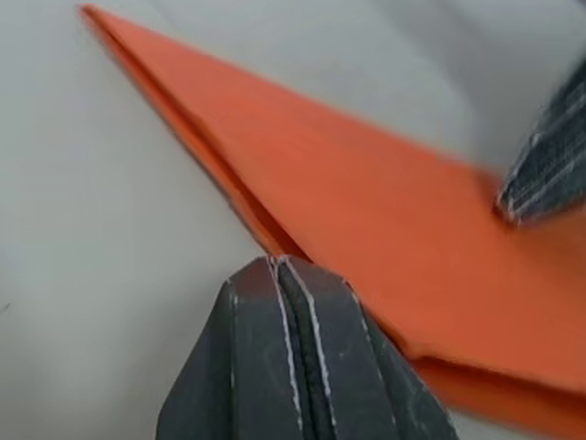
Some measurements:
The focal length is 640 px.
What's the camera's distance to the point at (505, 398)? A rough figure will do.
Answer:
11 centimetres from the camera.
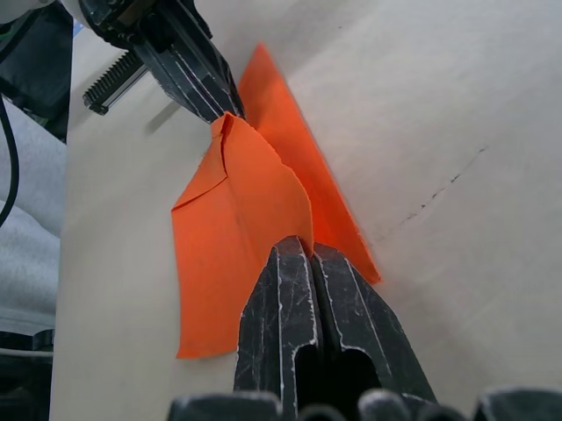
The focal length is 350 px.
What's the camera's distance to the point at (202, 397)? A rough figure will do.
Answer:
4 centimetres from the camera.
